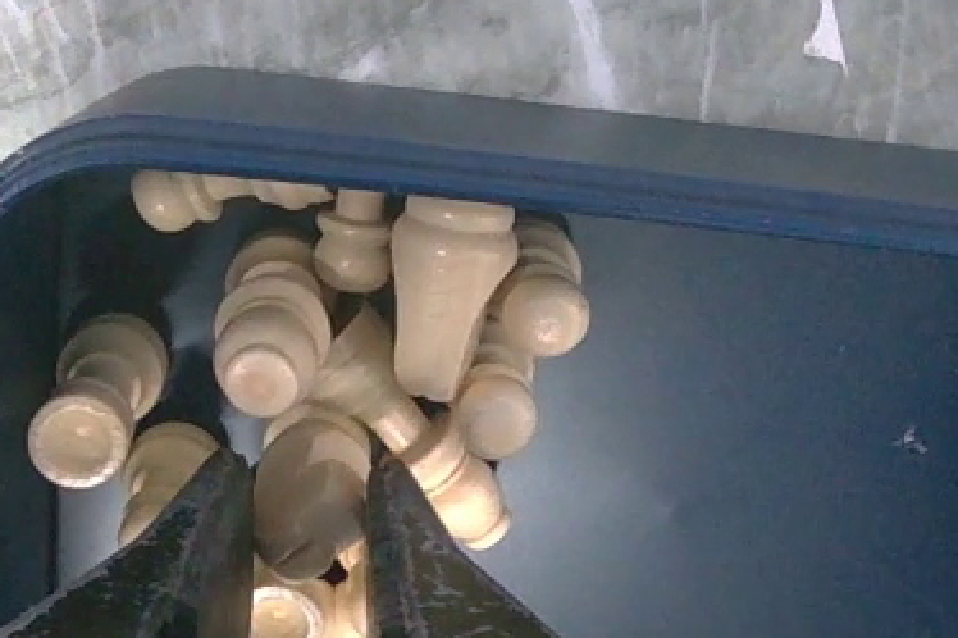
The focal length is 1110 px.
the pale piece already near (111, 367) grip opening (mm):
11
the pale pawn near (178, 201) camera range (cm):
15.4
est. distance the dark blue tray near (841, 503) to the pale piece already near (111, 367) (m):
0.120
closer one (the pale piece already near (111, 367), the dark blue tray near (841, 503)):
pale piece already
